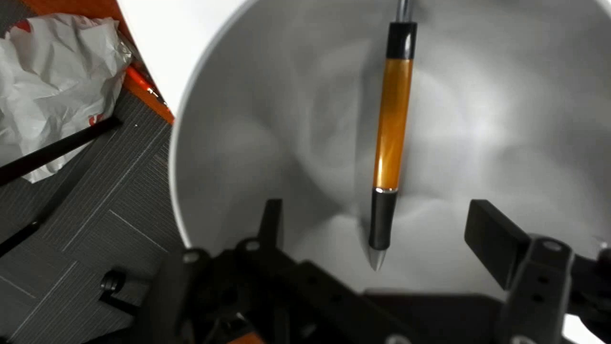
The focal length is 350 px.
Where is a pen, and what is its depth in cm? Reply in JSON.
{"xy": [393, 120], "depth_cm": 15.9}
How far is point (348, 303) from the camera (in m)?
0.082
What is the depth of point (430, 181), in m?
0.190
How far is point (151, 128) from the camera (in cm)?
94.0
